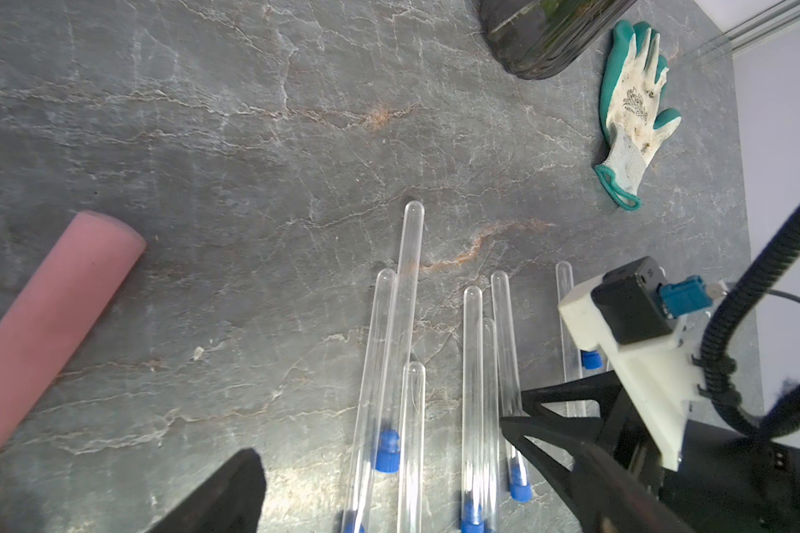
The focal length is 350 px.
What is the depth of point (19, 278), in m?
0.142
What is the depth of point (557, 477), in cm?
20.2
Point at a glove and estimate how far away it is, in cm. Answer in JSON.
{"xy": [634, 80], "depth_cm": 38.8}
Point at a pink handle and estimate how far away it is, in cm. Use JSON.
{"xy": [45, 324], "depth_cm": 13.1}
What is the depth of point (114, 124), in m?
0.162
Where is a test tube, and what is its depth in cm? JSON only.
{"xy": [401, 324], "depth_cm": 22.8}
